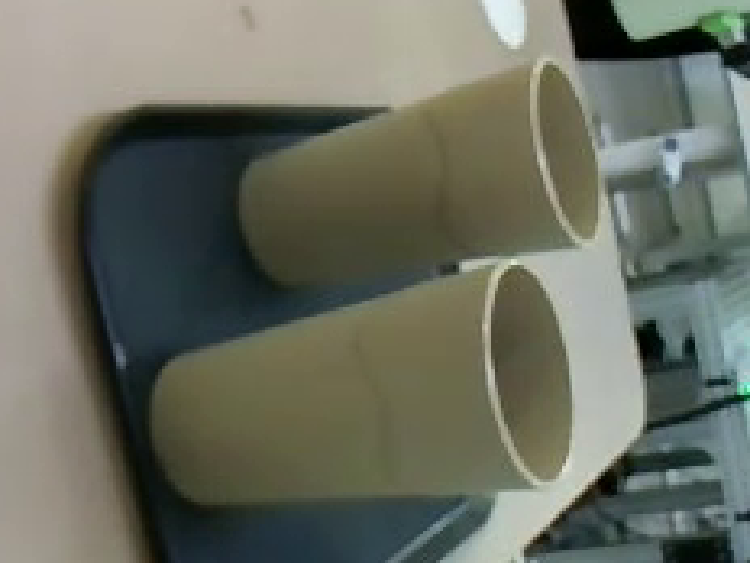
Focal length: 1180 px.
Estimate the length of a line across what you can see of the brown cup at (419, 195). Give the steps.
Physical span ≈ 16.9 cm
Opposite edges: (251, 249), (594, 141)
Apparent span = √((594 − 251)² + (249 − 141)²) = 360 px
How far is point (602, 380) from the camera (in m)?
1.023
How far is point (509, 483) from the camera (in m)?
0.419
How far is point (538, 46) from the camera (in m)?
0.989
